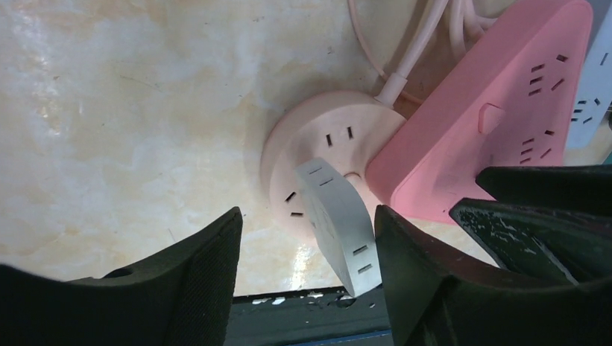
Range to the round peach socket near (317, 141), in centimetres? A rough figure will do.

18 cm.

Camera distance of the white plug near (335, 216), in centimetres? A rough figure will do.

14 cm.

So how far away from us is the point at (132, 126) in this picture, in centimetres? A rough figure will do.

18 cm.

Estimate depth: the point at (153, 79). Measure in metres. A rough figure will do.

0.17 m.

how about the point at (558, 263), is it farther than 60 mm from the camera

Yes.

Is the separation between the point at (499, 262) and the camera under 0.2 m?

Yes.

